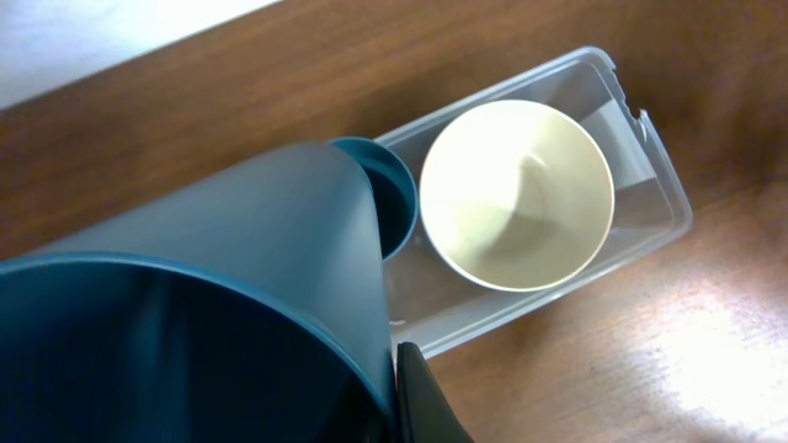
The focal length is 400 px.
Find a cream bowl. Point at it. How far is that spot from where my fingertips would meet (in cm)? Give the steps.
Where the fingertips would meet: at (390, 363), depth ~ 9.5 cm
Cream bowl: at (518, 192), depth ~ 40.8 cm
Ahead = object depth - fingertip depth = 40.8 - 9.5 = 31.3 cm
Right of the fingertips ~ 12.8 cm
Down from the fingertips ~ -6.4 cm
Total distance = sqrt(ahead**2 + right**2 + down**2) = sqrt(31.3**2 + 12.8**2 + (-6.4)**2) = 34.4 cm
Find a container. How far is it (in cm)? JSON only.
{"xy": [445, 309], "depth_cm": 42.6}
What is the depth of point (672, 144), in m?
0.45
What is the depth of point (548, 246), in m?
0.38
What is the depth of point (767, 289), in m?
0.43
